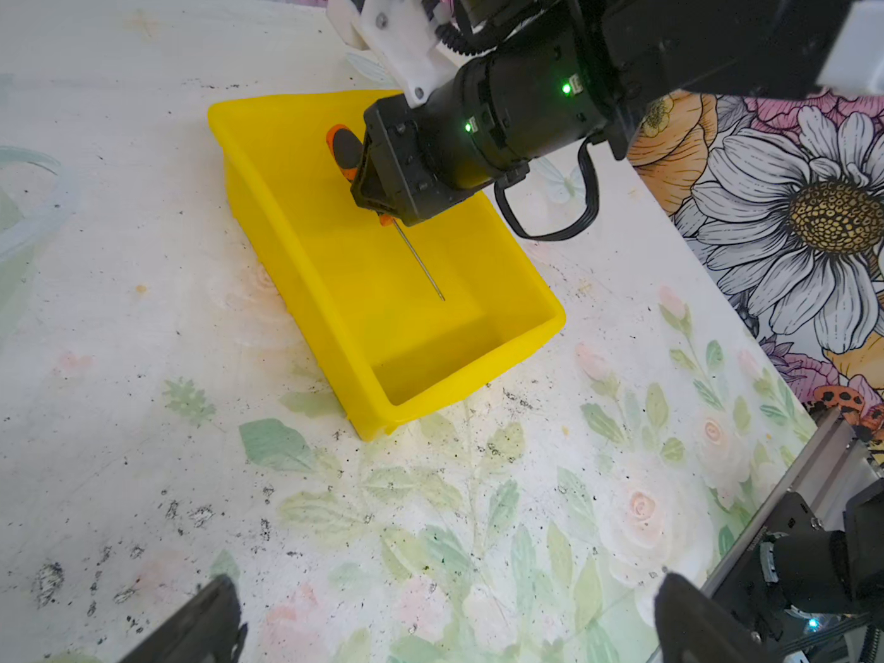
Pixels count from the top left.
[request] distance from camera to the thin shaft seen at (420, 261)? Measure in cm. Round it. Use a full sentence.
[reply] Looking through the camera, the thin shaft seen at (420, 261) is about 40 cm away.
[request] The thin shaft seen at (420, 261) — left of the gripper or not? Return a boolean.
[reply] true
